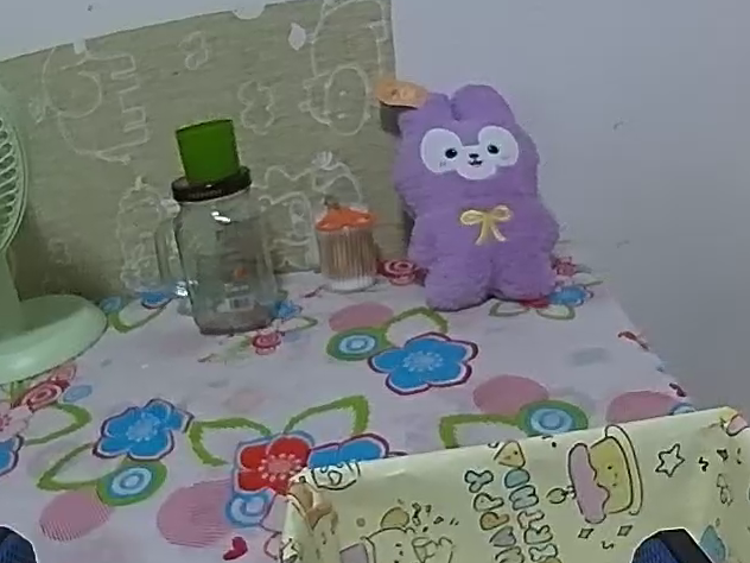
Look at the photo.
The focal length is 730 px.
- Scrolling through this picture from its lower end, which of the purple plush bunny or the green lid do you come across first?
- The purple plush bunny
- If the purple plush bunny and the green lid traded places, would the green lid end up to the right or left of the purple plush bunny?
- Right
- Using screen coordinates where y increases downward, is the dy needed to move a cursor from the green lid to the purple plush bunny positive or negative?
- Positive
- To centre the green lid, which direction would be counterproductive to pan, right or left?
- Right
